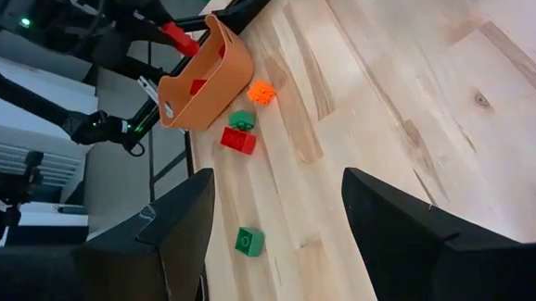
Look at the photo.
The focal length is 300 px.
[request] Distance the end effector must still advance to draw even with the block at column 238, row 140?
[reply] 35.3 cm
[request] For the gripper to line up with the small green plastic toy brick at column 251, row 236, what vertical move in the tool frame is needed?
[reply] Down 22.7 cm
[request] how much left or right till im lined up with the block at column 238, row 140
[reply] Left 4.1 cm
[request] What's the left-right separation from the fingertips to the small green plastic toy brick at column 251, row 236?
[reply] Left 1.9 cm
[request] Give me the range from the camera to the small green plastic toy brick at column 251, row 236.
[reply] 41.7 cm
